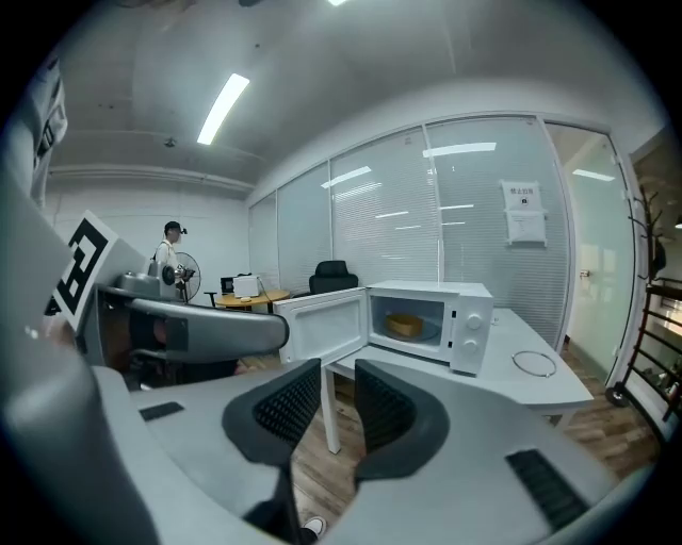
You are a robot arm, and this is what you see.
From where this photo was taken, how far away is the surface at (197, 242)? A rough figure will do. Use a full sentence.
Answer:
The range from the camera to the surface at (197, 242) is 226 centimeters.
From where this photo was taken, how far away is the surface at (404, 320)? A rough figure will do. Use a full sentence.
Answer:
The range from the camera to the surface at (404, 320) is 72 centimeters.
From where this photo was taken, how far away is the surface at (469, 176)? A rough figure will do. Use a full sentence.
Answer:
The range from the camera to the surface at (469, 176) is 93 centimeters.
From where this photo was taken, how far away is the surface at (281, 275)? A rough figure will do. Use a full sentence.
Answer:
The range from the camera to the surface at (281, 275) is 235 centimeters.
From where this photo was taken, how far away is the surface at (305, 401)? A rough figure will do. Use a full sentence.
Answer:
The range from the camera to the surface at (305, 401) is 8 centimeters.
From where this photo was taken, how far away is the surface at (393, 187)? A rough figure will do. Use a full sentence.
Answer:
The range from the camera to the surface at (393, 187) is 130 centimeters.
